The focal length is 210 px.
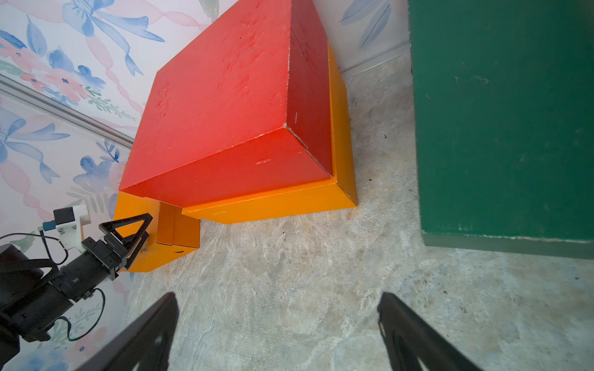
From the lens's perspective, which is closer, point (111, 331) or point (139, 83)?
point (139, 83)

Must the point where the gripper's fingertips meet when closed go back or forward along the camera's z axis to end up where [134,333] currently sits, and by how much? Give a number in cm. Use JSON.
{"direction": "back", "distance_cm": 2.5}

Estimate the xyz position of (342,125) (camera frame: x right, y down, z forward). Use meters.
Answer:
(0.097, -0.093, 0.345)

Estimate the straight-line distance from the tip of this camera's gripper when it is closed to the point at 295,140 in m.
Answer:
0.131

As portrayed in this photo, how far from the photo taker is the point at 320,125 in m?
0.249

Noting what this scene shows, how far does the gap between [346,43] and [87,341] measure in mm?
1035

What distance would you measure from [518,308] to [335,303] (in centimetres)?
21.0

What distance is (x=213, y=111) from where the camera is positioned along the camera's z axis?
25.4 centimetres

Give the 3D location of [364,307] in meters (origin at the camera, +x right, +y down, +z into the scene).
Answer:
(0.120, 0.168, 0.308)

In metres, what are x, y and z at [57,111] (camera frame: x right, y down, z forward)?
(-0.700, -0.215, 0.643)

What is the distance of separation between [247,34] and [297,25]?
7.1 cm

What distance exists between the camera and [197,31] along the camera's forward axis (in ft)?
1.413

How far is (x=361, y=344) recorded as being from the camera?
29.6cm

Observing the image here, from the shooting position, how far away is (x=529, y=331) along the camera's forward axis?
22.1cm

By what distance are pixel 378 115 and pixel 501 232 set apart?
270 millimetres

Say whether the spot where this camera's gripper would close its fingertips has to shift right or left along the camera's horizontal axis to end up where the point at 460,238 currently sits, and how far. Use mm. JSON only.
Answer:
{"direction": "right", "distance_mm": 165}

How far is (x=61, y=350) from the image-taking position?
1.908ft

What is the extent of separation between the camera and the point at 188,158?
250mm

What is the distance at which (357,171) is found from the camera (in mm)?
378

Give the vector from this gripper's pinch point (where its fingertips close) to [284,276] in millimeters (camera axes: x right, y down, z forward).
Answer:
(1, 110, 299)

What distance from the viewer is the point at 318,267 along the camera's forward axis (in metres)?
0.365

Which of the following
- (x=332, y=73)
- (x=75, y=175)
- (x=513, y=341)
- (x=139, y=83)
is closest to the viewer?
(x=513, y=341)

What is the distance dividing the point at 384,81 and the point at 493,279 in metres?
0.339

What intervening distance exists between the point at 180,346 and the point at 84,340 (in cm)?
39.9

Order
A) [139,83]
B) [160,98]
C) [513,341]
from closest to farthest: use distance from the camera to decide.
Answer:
[513,341]
[160,98]
[139,83]

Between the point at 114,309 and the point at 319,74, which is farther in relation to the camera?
the point at 114,309

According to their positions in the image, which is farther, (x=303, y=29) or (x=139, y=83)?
(x=139, y=83)
